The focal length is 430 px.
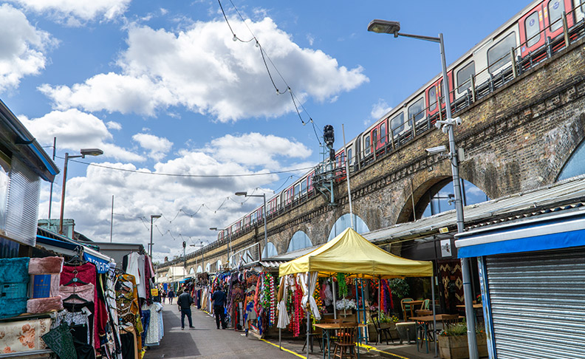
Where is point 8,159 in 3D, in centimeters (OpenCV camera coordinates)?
(-376, -27, 572)

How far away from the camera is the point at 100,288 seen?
272 inches

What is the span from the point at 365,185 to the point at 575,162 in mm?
10626

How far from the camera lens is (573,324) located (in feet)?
17.5

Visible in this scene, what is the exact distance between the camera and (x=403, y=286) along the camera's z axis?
1581 centimetres

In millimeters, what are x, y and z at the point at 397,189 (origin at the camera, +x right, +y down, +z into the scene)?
(4376, 415, 17953)

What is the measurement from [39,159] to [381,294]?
34.1 ft

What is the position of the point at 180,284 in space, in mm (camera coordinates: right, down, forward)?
(-14051, 13216, 54219)

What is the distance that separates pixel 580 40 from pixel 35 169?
11.7 meters

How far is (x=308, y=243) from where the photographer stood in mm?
28953

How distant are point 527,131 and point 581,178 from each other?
2.32m

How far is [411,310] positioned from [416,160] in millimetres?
5541

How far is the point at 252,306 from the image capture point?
14.9 m

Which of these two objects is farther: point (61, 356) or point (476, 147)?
point (476, 147)

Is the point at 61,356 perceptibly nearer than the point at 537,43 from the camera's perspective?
Yes

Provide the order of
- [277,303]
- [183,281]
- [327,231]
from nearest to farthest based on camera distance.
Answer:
[277,303] → [327,231] → [183,281]

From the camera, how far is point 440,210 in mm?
16266

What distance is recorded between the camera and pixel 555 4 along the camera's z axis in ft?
41.5

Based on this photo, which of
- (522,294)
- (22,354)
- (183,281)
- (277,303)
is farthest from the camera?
(183,281)

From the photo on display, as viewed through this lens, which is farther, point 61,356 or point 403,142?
point 403,142

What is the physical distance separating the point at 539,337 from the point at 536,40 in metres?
11.1

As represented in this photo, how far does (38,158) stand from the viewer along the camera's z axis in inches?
251

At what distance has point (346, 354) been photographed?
916cm
